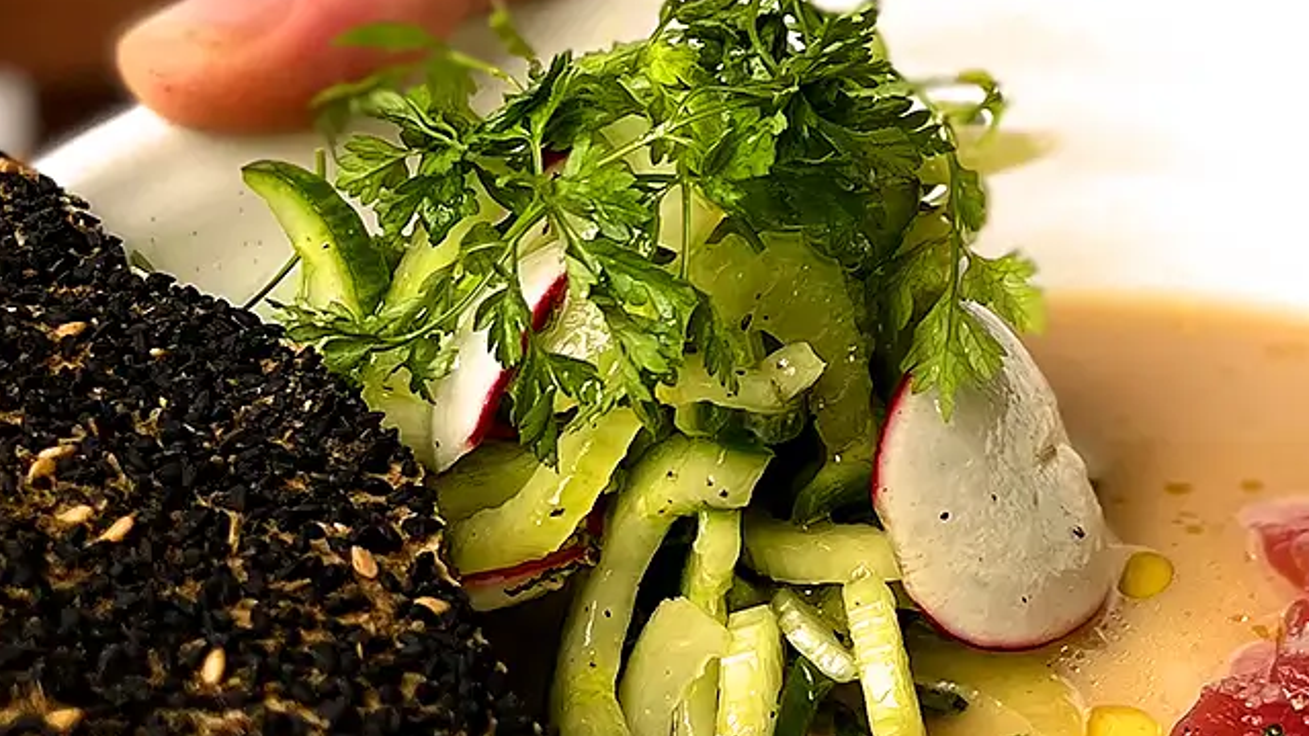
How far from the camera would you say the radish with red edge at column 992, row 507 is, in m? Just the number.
0.35

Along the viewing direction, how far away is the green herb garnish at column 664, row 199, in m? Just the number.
0.34

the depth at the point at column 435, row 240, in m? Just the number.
0.35

